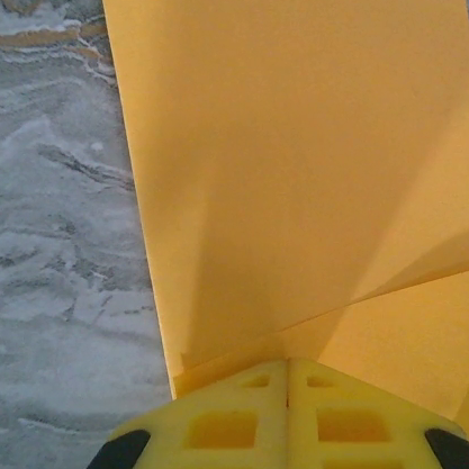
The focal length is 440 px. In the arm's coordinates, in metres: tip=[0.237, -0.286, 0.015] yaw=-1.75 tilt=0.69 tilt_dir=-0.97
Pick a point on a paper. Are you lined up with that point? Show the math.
Paper: pixel (306, 152)
Where the gripper would land if lowered vertically: (283, 385)
Gap right in the picture ≈ 0.005 m
Gap up in the picture ≈ 0.049 m
Picture right, in the arm's axes = (cos(yaw), sin(yaw)) = (cos(-1.75), sin(-1.75)) = (-0.178, -0.984)
Picture up, in the arm's axes = (-sin(yaw), cos(yaw)) = (0.984, -0.178)
Move = gap right × picture right + gap up × picture up = 0.005 × (-0.178, -0.984) + 0.049 × (0.984, -0.178) = (0.047, -0.014) m
New position = tip + move = (0.237, -0.286) + (0.047, -0.014) = (0.284, -0.300) m
Length of the move = √(0.047² + (-0.014)²) = 0.049 m
Lined up (within 0.02 m)? 0.049 ≥ 0.02, so no
